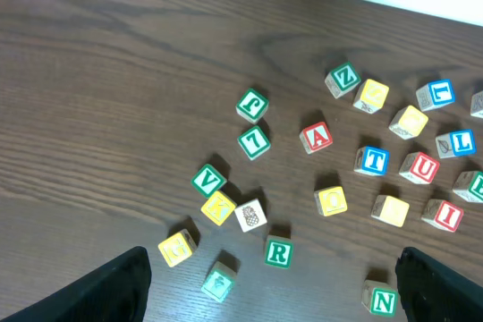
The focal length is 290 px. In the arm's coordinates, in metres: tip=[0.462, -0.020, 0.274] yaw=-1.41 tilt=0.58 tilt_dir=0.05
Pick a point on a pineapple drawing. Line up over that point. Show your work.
Pineapple drawing: at (252, 219)
Going straight down, the gripper lands at: (254, 214)
Error right in the image ≈ -0.002 m
Error up in the image ≈ -0.006 m
Image right, in the arm's axes = (cos(yaw), sin(yaw)) = (cos(-1.41), sin(-1.41)) = (0.160, -0.987)
Image up, in the arm's axes = (-sin(yaw), cos(yaw)) = (0.987, 0.160)
Move = error right × image right + error up × image up = -0.002 × (0.160, -0.987) + (-0.006) × (0.987, 0.160) = (-0.006, 0.001) m
Goal = tip + move = (0.462, -0.020) + (-0.006, 0.001) = (0.456, -0.019) m
Distance to move = √((-0.006)² + 0.001²) = 0.006 m
Lined up to begin with (within 0.02 m)? 0.006 < 0.02, so yes
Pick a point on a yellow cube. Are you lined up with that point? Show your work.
Yellow cube: at (218, 207)
Going straight down, the gripper lands at: (254, 214)
Error right in the image ≈ -0.041 m
Error up in the image ≈ 0.009 m
Image right, in the arm's axes = (cos(yaw), sin(yaw)) = (cos(-1.41), sin(-1.41)) = (0.160, -0.987)
Image up, in the arm's axes = (-sin(yaw), cos(yaw)) = (0.987, 0.160)
Move = error right × image right + error up × image up = -0.041 × (0.160, -0.987) + 0.009 × (0.987, 0.160) = (0.002, 0.042) m
Goal = tip + move = (0.462, -0.020) + (0.002, 0.042) = (0.464, 0.022) m
Distance to move = √(0.002² + 0.042²) = 0.042 m
Lined up (within 0.02 m)? 0.042 ≥ 0.02, so no
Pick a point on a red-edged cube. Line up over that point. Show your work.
Red-edged cube: at (316, 137)
Going straight down, the gripper lands at: (254, 214)
Error right in the image ≈ 0.074 m
Error up in the image ≈ 0.093 m
Image right, in the arm's axes = (cos(yaw), sin(yaw)) = (cos(-1.41), sin(-1.41)) = (0.160, -0.987)
Image up, in the arm's axes = (-sin(yaw), cos(yaw)) = (0.987, 0.160)
Move = error right × image right + error up × image up = 0.074 × (0.160, -0.987) + 0.093 × (0.987, 0.160) = (0.104, -0.058) m
Goal = tip + move = (0.462, -0.020) + (0.104, -0.058) = (0.566, -0.078) m
Distance to move = √(0.104² + (-0.058)²) = 0.119 m
Lined up to begin with (within 0.02 m)? 0.119 ≥ 0.02, so no
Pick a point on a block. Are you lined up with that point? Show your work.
Block: at (475, 187)
Going straight down, the gripper lands at: (254, 214)
Error right in the image ≈ 0.274 m
Error up in the image ≈ 0.035 m
Image right, in the arm's axes = (cos(yaw), sin(yaw)) = (cos(-1.41), sin(-1.41)) = (0.160, -0.987)
Image up, in the arm's axes = (-sin(yaw), cos(yaw)) = (0.987, 0.160)
Move = error right × image right + error up × image up = 0.274 × (0.160, -0.987) + 0.035 × (0.987, 0.160) = (0.078, -0.265) m
Goal = tip + move = (0.462, -0.020) + (0.078, -0.265) = (0.540, -0.285) m
Distance to move = √(0.078² + (-0.265)²) = 0.276 m
Lined up (within 0.02 m)? 0.276 ≥ 0.02, so no
